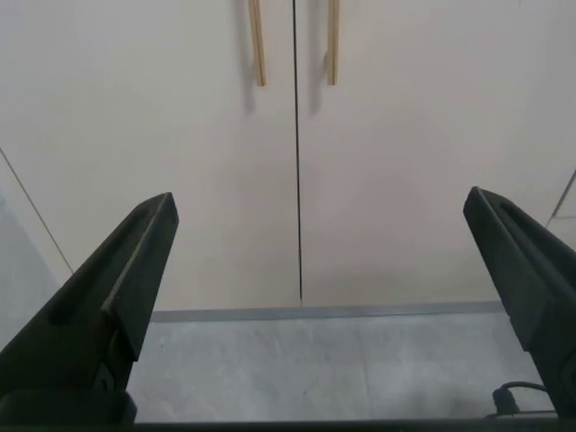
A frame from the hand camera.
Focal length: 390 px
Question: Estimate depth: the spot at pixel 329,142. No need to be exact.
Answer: Around 50 cm

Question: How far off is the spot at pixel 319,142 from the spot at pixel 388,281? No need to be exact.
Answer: Around 31 cm

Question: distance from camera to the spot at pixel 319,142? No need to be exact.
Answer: Around 50 cm

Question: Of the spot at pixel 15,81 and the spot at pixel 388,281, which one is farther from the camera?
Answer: The spot at pixel 388,281

